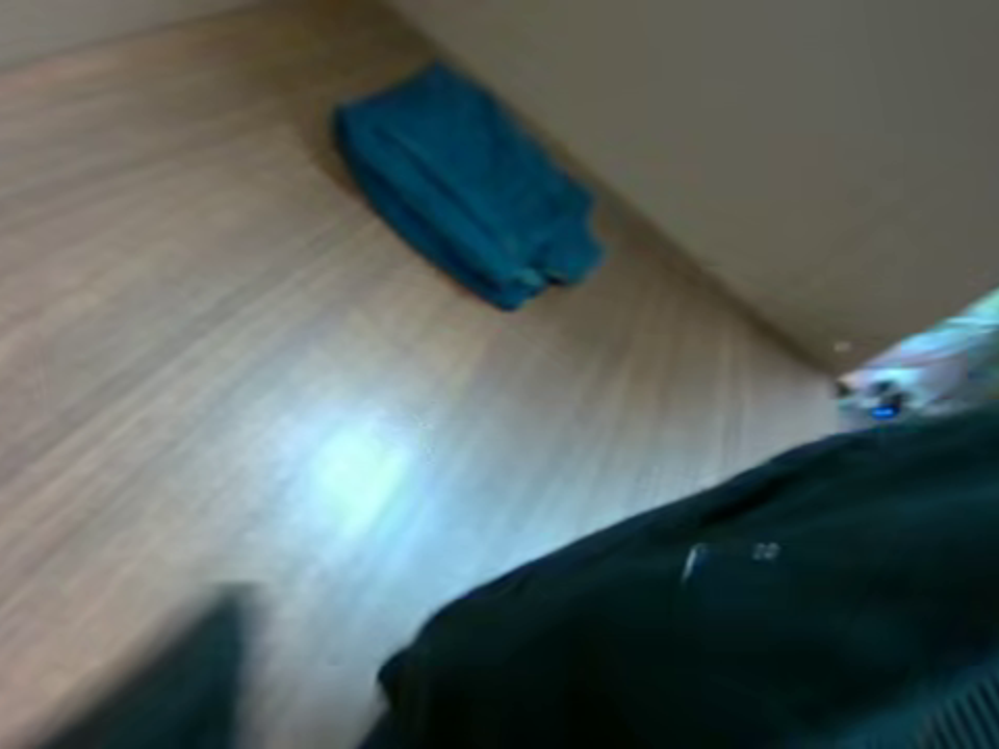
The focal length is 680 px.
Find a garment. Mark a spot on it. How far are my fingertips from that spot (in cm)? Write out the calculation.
Where the fingertips would meet: pixel (429, 614), depth: about 9.5 cm
Garment: pixel (465, 186), depth: about 59.3 cm
Forward = object depth - fingertip depth = 59.3 - 9.5 = 49.8 cm
Right of the fingertips: about 2.6 cm
Down from the fingertips: about -20.0 cm
Straight-line distance = sqrt(forward^2 + right^2 + down^2) = sqrt(49.8^2 + 2.6^2 + (-20.0)^2) = 53.7 cm
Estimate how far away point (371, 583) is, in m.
0.378
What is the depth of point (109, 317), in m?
0.391
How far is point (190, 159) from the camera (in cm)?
49.9
